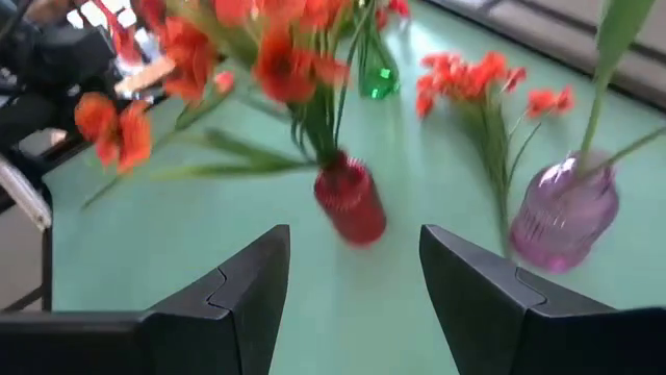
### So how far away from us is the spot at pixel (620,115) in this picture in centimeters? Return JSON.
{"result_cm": 37}

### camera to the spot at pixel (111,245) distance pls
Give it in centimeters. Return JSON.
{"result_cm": 49}

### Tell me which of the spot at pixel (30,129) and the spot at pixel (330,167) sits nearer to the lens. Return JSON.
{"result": "spot at pixel (330,167)"}

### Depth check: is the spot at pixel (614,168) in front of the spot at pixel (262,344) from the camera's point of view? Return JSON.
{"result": false}

